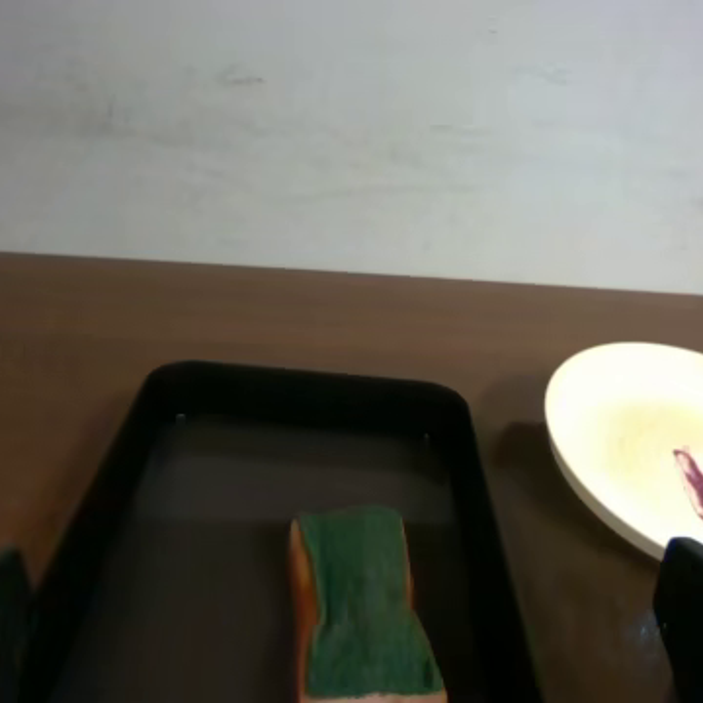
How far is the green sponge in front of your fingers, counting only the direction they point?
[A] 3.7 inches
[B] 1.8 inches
A
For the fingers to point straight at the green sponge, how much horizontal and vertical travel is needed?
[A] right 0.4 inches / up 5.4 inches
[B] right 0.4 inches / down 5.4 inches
B
